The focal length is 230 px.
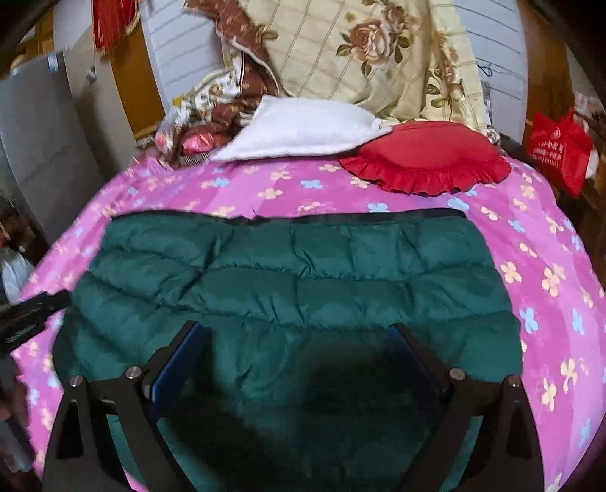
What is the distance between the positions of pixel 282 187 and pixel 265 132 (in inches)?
8.02

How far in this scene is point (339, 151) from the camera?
1.453ft

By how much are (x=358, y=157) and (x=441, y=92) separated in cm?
47.4

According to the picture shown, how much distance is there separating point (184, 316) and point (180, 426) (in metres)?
0.069

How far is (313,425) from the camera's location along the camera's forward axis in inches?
3.47

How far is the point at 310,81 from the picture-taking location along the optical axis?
655 mm

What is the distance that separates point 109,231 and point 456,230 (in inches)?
13.61

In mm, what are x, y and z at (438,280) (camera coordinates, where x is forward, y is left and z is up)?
(134, -98, -15)

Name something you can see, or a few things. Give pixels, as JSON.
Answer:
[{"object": "red bag", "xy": [561, 151]}]

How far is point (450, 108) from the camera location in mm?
470

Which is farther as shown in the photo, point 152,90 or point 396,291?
point 152,90

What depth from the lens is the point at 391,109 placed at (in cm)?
65.0

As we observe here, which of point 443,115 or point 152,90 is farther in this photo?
point 152,90

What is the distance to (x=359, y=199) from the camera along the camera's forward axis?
35.4cm

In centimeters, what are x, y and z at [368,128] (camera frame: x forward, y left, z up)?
(44.0, -17.0, 29.2)

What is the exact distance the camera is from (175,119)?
0.720 m

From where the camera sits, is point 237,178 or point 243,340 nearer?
point 243,340

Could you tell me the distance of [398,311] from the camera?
12.8 cm
